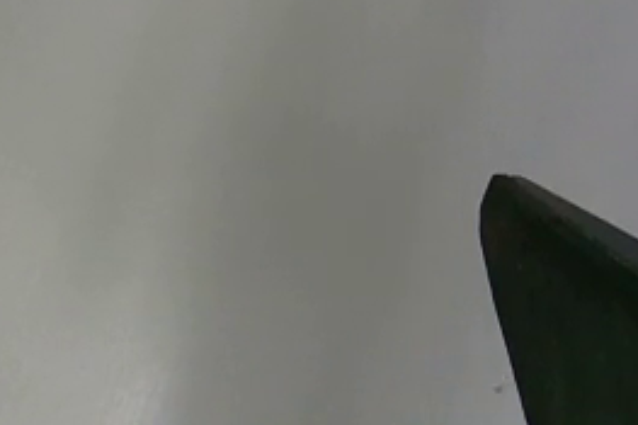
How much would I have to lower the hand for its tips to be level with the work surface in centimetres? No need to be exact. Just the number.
30
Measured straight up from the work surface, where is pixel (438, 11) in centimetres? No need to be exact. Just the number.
0
